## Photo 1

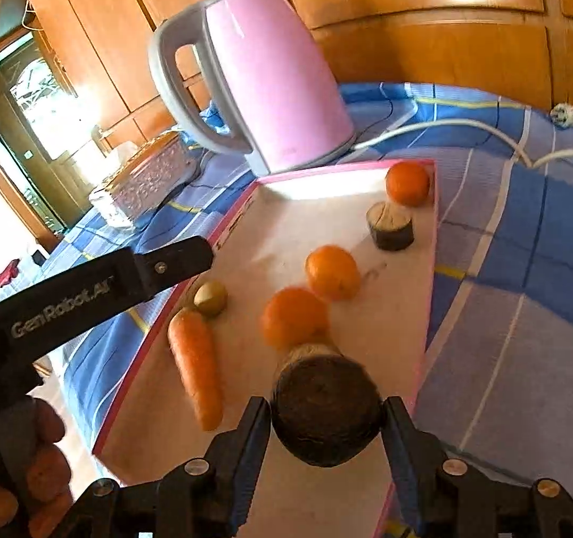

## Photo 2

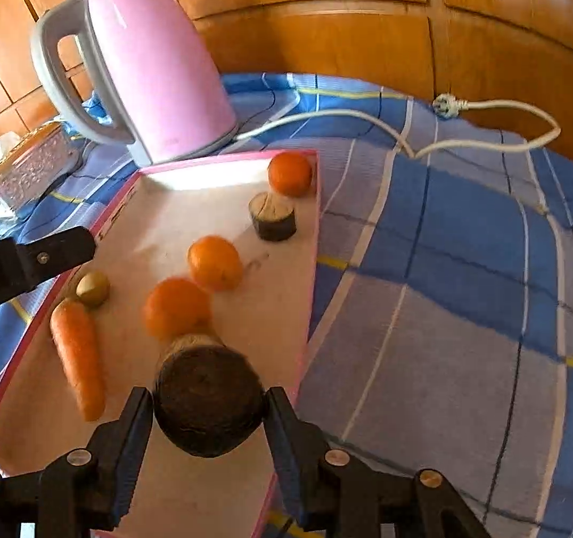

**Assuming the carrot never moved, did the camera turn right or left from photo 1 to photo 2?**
Right

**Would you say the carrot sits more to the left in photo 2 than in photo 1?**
Yes

